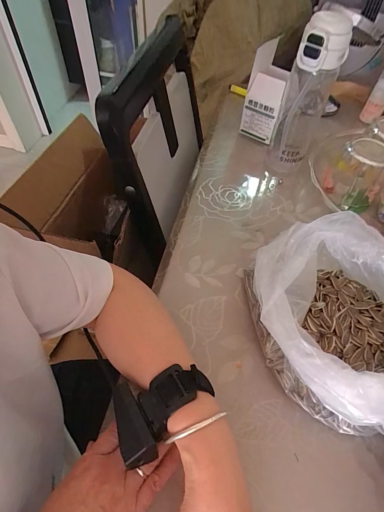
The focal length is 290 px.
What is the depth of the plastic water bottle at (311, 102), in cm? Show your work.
Edges: (336, 11), (283, 174)
Actual size ~ 29.3 cm
Apparent size = sqrt((336 - 283)**2 + (174 - 11)**2) = 171 px
Distance from the camera = focal length * actual size / apparent size = 290 * 29.3 / 171 = 49.7 cm
